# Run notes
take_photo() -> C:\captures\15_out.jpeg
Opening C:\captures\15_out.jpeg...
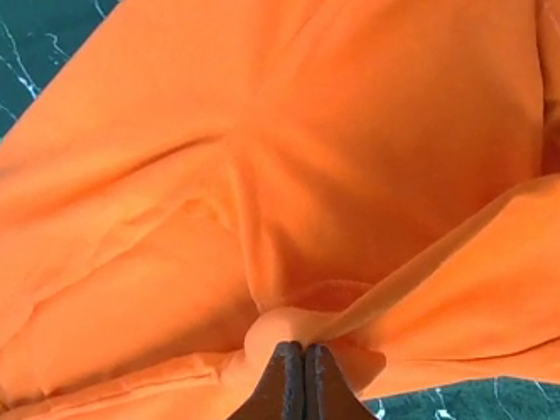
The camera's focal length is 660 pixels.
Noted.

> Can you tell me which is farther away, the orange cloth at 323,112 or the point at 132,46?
the point at 132,46
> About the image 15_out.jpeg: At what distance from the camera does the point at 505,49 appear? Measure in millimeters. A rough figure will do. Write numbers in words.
two hundred twenty-three millimetres
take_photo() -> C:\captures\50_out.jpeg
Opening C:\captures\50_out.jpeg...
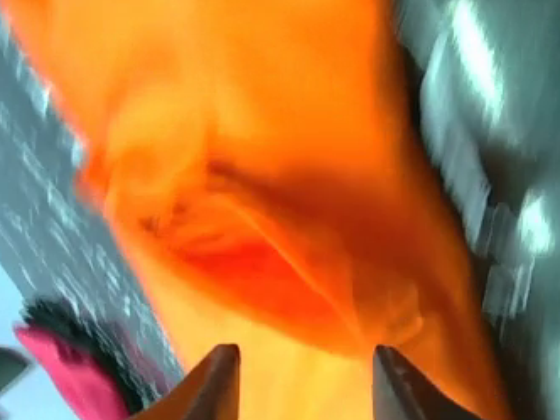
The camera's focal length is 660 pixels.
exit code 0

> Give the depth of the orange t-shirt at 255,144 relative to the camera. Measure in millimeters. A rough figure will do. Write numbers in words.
one hundred ninety-three millimetres
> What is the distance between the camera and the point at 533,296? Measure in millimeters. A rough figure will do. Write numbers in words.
one hundred sixty-seven millimetres
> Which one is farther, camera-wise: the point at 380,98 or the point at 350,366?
the point at 350,366
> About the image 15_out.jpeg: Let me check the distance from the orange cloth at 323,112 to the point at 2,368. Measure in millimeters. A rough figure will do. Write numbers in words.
three hundred ninety-six millimetres
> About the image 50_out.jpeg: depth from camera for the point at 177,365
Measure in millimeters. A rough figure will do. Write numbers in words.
four hundred seventy-one millimetres
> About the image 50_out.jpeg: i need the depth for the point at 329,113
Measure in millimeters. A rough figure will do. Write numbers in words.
one hundred seventy millimetres
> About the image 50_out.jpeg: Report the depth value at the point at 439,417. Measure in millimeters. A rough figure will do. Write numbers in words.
ninety-four millimetres
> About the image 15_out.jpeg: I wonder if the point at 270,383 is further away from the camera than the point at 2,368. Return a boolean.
false
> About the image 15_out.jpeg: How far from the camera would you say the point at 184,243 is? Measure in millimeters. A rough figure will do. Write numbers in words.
three hundred sixty-five millimetres
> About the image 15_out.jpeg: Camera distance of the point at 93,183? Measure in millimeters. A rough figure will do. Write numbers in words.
three hundred sixty-six millimetres
